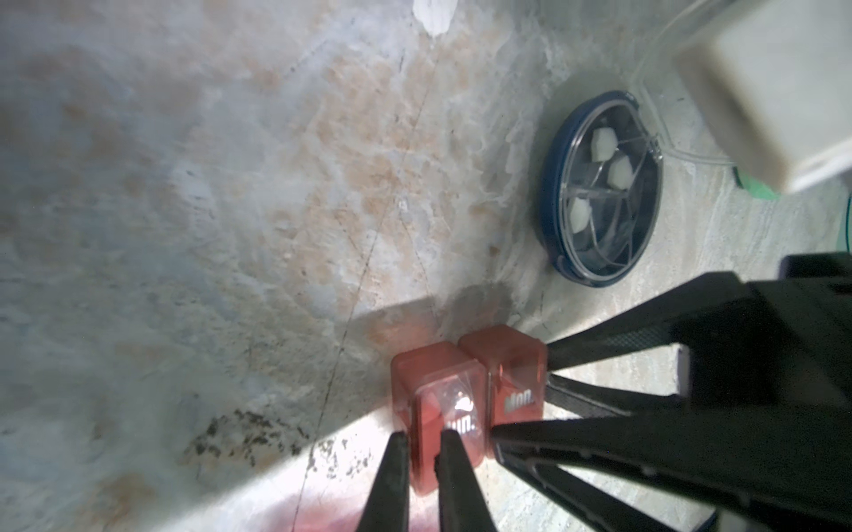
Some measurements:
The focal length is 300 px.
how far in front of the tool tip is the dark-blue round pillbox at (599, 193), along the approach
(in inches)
Something like 2.7 inches.
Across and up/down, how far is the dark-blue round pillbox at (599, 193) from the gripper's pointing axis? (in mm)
Move 78 millimeters right and 57 millimeters up.
